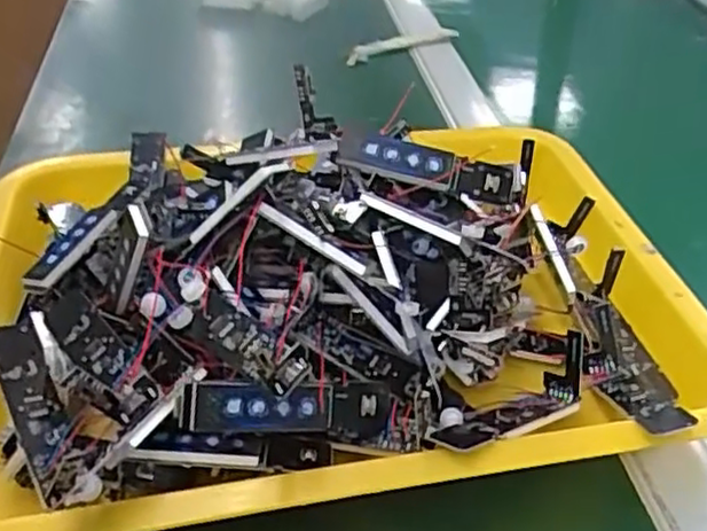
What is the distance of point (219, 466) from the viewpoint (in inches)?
11.35

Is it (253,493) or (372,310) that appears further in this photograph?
(372,310)

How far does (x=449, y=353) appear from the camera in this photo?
0.323 meters

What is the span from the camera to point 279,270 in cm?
38.1

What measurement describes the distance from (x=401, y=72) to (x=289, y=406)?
46.0 centimetres

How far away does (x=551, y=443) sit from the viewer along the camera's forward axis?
0.960ft

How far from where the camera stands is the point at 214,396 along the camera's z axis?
11.05 inches

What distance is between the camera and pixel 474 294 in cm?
32.2

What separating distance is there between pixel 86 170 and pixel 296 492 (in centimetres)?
25.6

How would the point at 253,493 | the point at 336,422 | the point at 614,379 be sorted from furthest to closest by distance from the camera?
the point at 614,379, the point at 336,422, the point at 253,493

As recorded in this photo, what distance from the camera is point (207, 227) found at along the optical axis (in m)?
0.323

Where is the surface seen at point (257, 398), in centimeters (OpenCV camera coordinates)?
(-3.4, 4.8, 28.5)

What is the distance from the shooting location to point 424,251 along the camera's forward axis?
1.122 feet

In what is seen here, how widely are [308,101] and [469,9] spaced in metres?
1.760

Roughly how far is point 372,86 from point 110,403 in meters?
0.474

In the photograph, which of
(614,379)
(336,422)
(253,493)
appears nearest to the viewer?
(253,493)

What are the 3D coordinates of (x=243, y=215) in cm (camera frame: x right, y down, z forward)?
(-4.2, -2.0, 31.3)

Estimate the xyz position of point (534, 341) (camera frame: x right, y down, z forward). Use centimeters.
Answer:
(8.6, 3.6, 36.6)

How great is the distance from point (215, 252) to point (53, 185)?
16.4 cm

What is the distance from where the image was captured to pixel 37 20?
993mm

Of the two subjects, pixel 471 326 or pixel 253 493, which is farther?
pixel 471 326

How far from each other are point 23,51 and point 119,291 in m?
0.808

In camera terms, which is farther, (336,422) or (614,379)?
(614,379)
